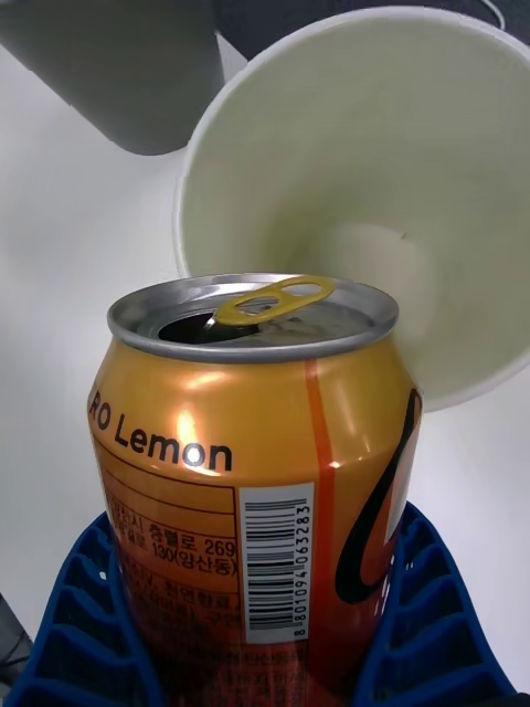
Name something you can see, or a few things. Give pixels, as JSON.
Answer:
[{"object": "can", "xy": [193, 453]}]

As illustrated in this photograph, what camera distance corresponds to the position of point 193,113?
1.517ft

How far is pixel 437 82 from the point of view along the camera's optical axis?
0.262m

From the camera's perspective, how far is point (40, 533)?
473 mm

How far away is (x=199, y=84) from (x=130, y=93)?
0.234 ft

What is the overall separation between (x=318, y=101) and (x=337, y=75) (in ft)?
0.060

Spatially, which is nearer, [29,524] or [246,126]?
[246,126]

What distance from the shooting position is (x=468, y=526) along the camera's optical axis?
1.351ft

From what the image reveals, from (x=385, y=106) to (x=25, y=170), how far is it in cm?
45.7

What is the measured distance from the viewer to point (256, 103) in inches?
10.15

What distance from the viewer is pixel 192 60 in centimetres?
40.1

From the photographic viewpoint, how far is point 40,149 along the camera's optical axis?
537mm

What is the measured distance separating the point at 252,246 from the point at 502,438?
1.035 ft

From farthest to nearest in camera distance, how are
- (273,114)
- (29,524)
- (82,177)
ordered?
(82,177) > (29,524) > (273,114)

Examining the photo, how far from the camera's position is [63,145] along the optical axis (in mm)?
532

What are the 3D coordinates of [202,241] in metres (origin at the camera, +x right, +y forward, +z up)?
(-0.034, 0.258, 0.069)

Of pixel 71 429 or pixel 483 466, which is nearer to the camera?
pixel 483 466

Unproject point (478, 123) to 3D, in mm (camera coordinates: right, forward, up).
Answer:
(139, 272, 149)
